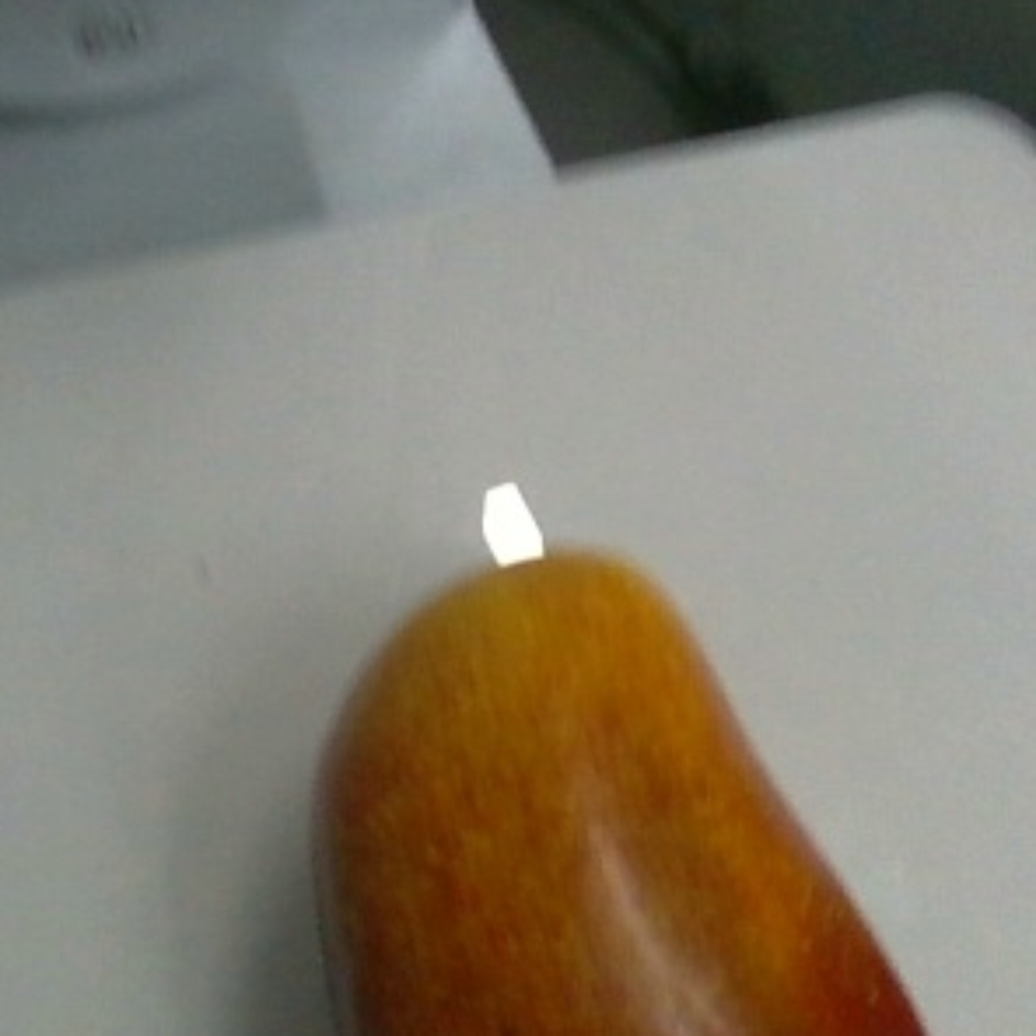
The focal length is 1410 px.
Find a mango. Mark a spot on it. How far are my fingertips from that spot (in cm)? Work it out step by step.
Where the fingertips would meet: pixel (551, 813), depth: about 10.0 cm
Mango: pixel (642, 995), depth: about 13.5 cm
Forward = object depth - fingertip depth = 13.5 - 10.0 = 3.5 cm
Right of the fingertips: about 1.2 cm
Down from the fingertips: about 2.6 cm
Distance = sqrt(forward^2 + right^2 + down^2) = sqrt(3.5^2 + 1.2^2 + 2.6^2) = 4.5 cm
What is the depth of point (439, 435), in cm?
24.1
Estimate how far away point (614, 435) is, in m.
0.246
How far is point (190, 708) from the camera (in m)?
0.210
